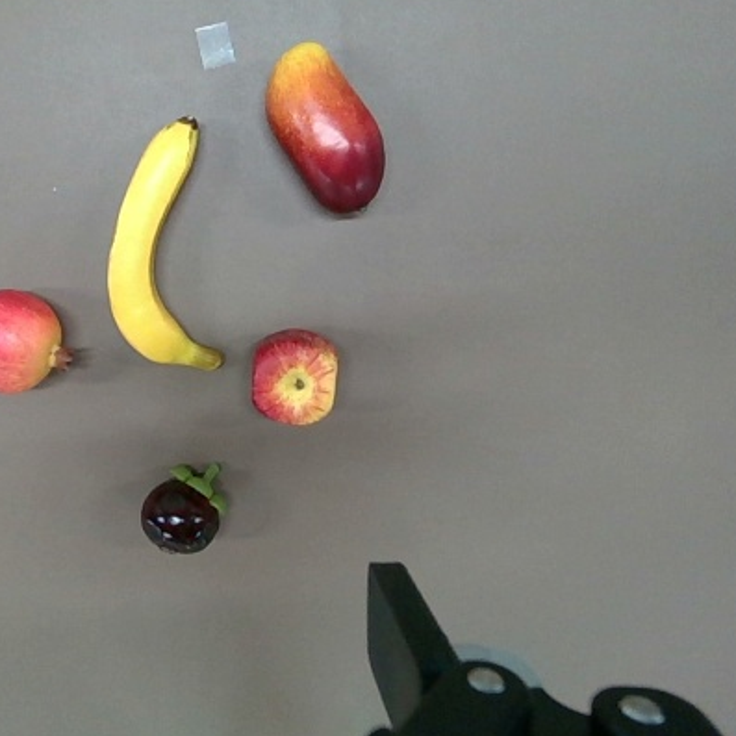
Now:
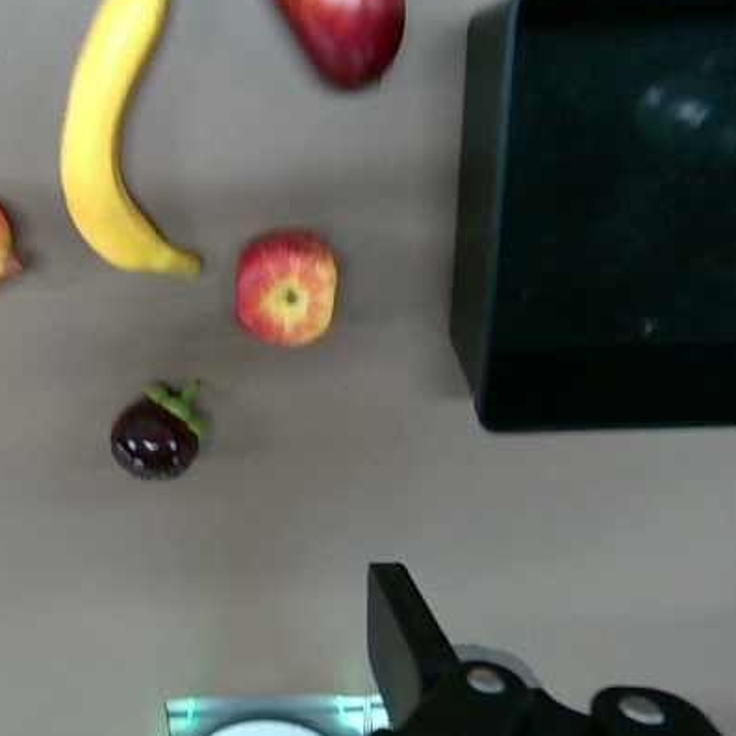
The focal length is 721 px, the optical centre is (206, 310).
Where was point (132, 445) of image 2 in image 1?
[161, 520]
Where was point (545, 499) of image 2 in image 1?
[536, 577]
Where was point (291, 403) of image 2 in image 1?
[301, 485]
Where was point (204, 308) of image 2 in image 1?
[224, 399]
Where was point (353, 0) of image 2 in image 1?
[343, 148]
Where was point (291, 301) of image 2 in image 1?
[300, 387]
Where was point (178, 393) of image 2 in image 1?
[201, 474]
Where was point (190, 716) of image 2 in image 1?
out of view
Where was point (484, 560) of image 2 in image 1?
[485, 639]
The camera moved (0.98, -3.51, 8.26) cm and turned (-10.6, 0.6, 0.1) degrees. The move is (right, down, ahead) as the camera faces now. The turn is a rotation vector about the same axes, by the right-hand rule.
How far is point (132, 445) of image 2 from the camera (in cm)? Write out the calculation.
In image 1: (161, 520)
Lens distortion: small
Corrected for the turn = (161, 520) rotated by (10.6, -0.6, -0.1) degrees = (155, 381)
Disparity in y = 381 - 445 = -64 px
Pixels from centre = 381 - 310 = 71 px
Depth = (focal length × move down - pixels from centre × move ahead) / disparity = (721 × (-3.51) - 71 × 8.26) / (-64) = (-2530.71 - 586.46) / (-64) = -3117.17 / (-64) = 48.7 cm
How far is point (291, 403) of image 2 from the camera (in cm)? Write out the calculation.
In image 1: (301, 485)
Lens distortion: small
Corrected for the turn = (301, 485) rotated by (10.6, -0.6, -0.1) degrees = (291, 348)
Disparity in y = 348 - 403 = -55 px
Pixels from centre = 348 - 310 = 38 px
Depth = (focal length × move down - pixels from centre × move ahead) / disparity = (721 × (-3.51) - 38 × 8.26) / (-55) = (-2530.71 - 313.88) / (-55) = -2844.59 / (-55) = 51.7 cm
